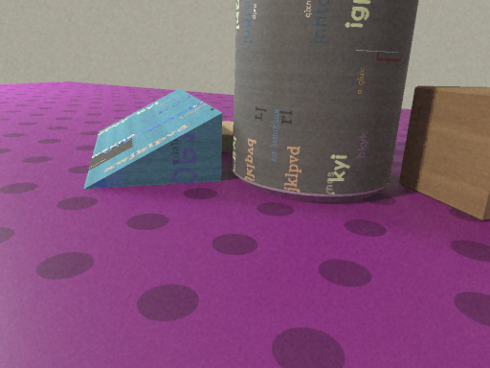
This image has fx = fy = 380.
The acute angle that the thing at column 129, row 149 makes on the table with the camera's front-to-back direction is 18 degrees.
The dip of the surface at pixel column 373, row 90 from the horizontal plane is 90 degrees.
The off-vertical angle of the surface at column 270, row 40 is 0 degrees.
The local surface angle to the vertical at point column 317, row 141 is 0 degrees.
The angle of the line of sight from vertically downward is 72 degrees.
